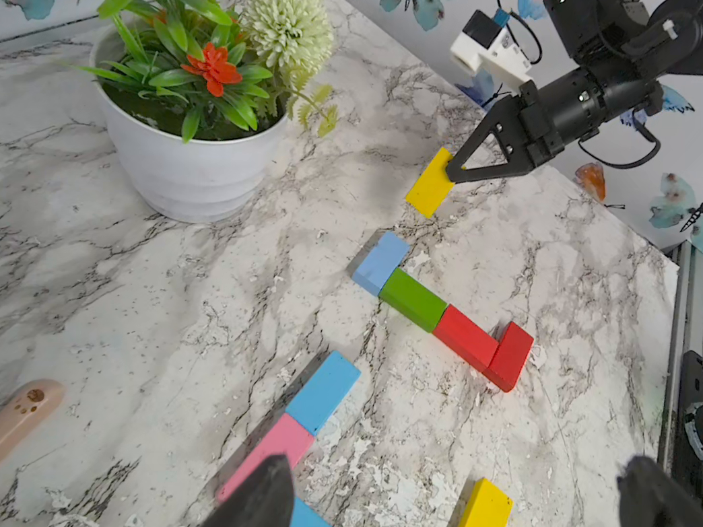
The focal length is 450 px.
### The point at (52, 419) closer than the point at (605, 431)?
Yes.

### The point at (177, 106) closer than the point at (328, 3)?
Yes.

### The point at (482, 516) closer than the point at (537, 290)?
Yes.

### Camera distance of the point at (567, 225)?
56.8 cm.

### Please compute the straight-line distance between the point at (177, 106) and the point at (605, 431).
46.0 cm.

